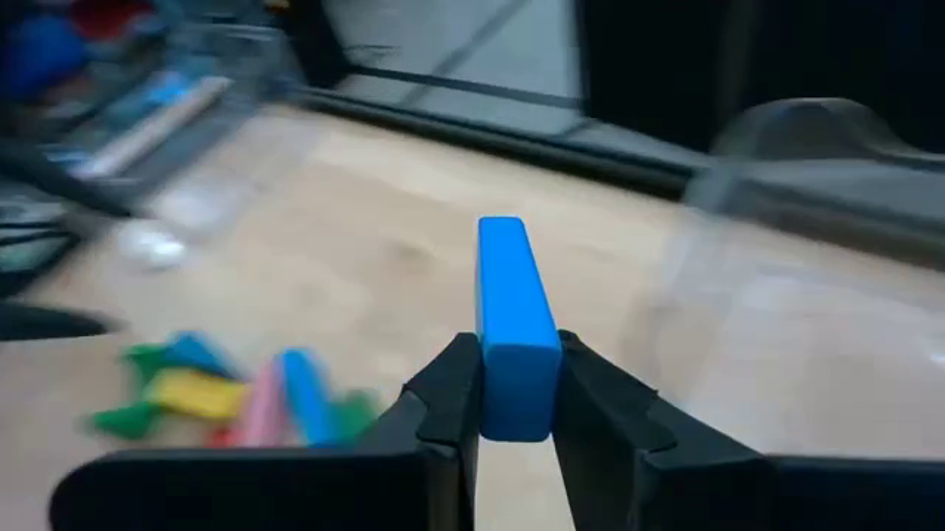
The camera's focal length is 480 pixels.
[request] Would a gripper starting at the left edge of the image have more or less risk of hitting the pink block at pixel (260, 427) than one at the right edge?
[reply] more
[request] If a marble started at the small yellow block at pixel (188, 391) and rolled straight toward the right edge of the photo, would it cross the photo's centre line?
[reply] yes
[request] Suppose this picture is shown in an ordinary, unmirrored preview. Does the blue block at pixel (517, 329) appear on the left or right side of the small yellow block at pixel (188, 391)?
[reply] right
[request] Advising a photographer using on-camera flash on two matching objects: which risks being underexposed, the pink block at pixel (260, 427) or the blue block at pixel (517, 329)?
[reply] the pink block
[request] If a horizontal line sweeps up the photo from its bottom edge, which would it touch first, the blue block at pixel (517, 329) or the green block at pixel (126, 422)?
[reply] the green block
